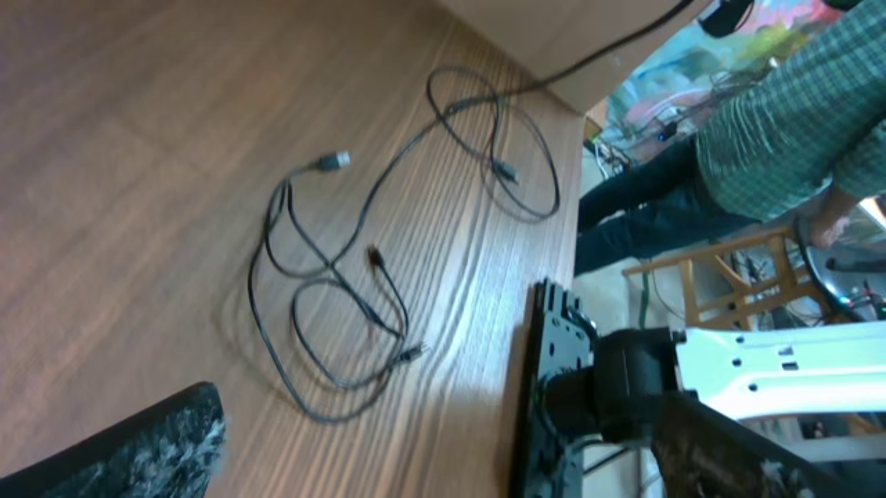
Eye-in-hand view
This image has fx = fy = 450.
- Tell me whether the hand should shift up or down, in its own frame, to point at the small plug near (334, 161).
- down
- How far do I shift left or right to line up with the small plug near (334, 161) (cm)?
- left 11.1 cm
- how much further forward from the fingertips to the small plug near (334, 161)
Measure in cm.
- 37.6 cm
